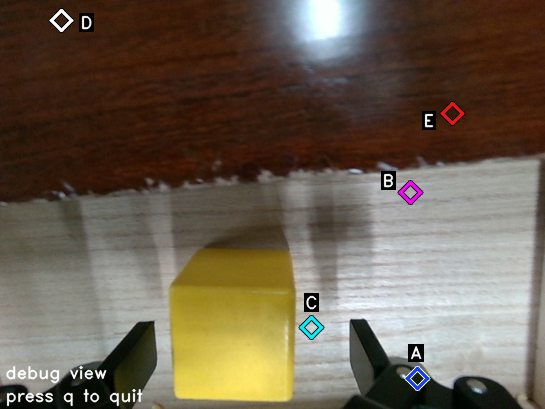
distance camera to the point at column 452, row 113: 0.075 m
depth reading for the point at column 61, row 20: 0.074 m
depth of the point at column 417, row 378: 0.101 m
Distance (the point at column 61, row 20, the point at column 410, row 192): 0.152 m
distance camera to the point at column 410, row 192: 0.165 m
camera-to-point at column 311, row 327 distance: 0.178 m
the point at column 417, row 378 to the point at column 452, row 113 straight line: 0.079 m
